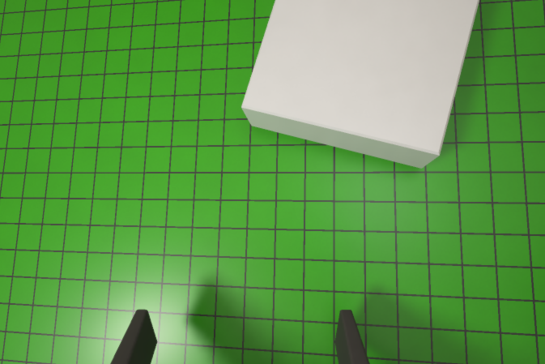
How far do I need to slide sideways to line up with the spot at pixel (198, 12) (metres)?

left 0.026 m

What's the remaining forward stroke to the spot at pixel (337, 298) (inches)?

0.6 in

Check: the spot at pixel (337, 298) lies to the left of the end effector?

no

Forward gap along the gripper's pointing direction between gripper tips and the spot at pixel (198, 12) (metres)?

0.112 m

